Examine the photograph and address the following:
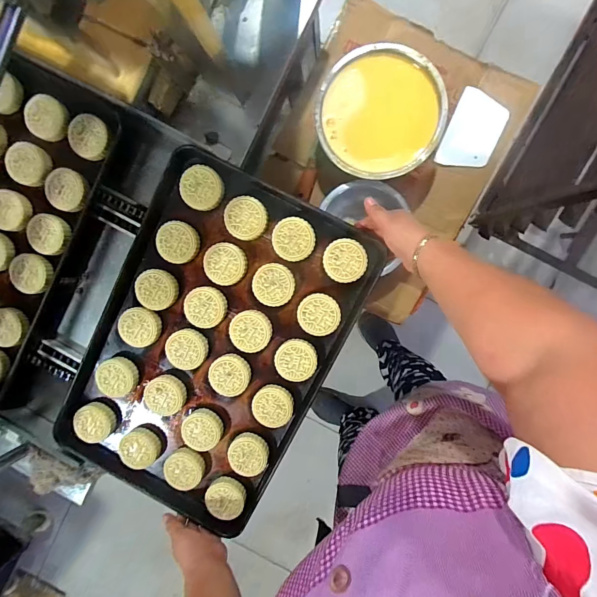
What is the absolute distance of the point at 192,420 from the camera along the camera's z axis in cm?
64.0

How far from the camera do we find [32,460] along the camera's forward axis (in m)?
0.703

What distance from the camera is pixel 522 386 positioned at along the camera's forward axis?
325 millimetres

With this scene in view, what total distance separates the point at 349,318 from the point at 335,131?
346mm

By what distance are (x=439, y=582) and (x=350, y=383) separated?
3.651 feet

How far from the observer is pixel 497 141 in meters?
0.705

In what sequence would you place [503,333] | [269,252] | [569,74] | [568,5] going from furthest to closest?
[568,5] > [569,74] > [269,252] > [503,333]

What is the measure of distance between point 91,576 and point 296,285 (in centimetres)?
186.7

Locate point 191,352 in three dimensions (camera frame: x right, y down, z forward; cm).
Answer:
(-18.8, 9.5, 62.8)

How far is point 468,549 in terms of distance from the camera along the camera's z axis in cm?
22.0

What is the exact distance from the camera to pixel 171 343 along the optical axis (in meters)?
0.635

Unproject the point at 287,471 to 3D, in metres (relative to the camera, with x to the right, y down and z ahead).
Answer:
(-0.039, 0.612, 1.265)

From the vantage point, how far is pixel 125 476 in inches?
26.02

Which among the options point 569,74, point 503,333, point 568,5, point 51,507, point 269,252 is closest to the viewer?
point 503,333

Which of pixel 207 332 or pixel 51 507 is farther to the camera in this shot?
pixel 51 507

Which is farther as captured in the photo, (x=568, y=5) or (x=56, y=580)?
(x=56, y=580)

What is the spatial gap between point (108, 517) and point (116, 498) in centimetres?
8.8

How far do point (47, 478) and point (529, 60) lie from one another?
1.652 meters

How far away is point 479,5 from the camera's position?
1.169 metres

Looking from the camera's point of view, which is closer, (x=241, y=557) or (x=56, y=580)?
(x=241, y=557)

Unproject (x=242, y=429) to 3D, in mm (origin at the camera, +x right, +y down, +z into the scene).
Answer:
(-105, 244, 667)

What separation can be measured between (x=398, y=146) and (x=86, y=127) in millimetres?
560

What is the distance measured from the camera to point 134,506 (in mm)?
1717
